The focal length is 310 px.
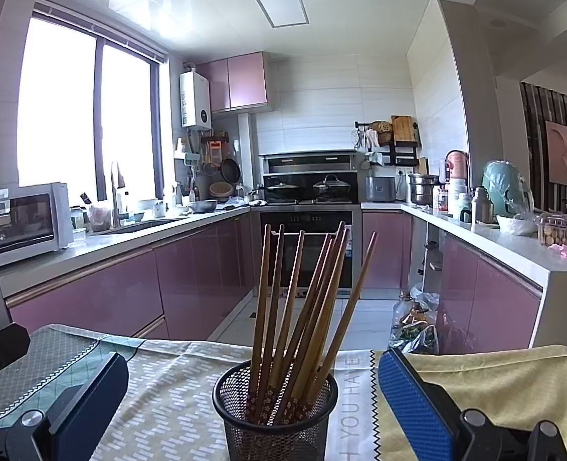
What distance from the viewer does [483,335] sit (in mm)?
779

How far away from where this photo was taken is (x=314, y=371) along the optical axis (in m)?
0.21

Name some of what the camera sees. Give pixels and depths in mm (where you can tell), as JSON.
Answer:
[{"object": "white microwave", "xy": [31, 223], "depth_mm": 785}, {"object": "bright window", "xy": [84, 118]}, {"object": "round black wire-mesh cup", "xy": [274, 434]}]

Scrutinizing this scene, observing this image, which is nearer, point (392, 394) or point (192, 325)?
point (392, 394)

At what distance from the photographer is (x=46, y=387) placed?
0.944 ft

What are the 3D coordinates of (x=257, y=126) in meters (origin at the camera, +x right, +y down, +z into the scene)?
(-0.239, -1.063, 3.002)

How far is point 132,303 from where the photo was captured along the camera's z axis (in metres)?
1.06

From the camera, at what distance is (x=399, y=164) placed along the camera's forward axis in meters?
2.76

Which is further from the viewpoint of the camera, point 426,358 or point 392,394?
point 426,358

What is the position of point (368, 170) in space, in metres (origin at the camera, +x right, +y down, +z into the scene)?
(0.805, -0.574, 2.816)

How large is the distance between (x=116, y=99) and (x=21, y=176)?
105.8 cm

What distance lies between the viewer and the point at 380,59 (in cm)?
267.4

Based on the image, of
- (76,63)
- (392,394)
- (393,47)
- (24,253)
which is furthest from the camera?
(393,47)

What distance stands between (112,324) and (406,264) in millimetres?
2098

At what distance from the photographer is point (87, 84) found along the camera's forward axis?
5.149ft

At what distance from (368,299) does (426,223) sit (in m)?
0.98

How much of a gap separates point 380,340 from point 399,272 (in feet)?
2.58

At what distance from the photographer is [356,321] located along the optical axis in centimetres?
211.1
